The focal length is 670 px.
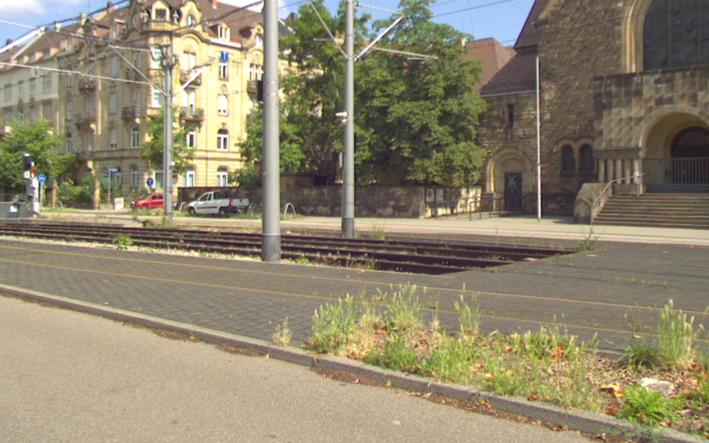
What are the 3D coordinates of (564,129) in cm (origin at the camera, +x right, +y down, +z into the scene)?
(1157, -495, 3695)

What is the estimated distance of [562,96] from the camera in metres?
36.9

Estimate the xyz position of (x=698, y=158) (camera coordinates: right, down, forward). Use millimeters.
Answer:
(15418, -2773, 30272)

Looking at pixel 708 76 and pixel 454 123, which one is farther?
pixel 454 123

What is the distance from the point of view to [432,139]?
34.2 m

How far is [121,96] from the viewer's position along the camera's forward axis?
2544 inches

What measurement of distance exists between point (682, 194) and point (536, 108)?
32.2 ft

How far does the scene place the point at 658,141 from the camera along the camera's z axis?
109ft

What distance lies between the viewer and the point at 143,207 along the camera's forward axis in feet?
185

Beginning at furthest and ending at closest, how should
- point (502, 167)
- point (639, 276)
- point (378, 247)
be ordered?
1. point (502, 167)
2. point (378, 247)
3. point (639, 276)

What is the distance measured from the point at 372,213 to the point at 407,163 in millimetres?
3820

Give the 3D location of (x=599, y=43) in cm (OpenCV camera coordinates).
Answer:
(1309, -925, 3540)

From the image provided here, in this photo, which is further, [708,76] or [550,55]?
[550,55]

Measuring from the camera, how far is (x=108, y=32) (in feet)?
227

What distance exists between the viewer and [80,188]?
6979 cm

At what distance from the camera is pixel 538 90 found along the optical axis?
32.0 metres

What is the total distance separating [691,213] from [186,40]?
48990 mm

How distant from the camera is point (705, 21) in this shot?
3288 cm

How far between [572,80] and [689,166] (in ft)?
24.7

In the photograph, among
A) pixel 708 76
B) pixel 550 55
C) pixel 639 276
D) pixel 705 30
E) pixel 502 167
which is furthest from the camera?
pixel 502 167

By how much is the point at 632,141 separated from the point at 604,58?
6.30 meters

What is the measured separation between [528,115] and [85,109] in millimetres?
49991

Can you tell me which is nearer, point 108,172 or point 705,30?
point 705,30
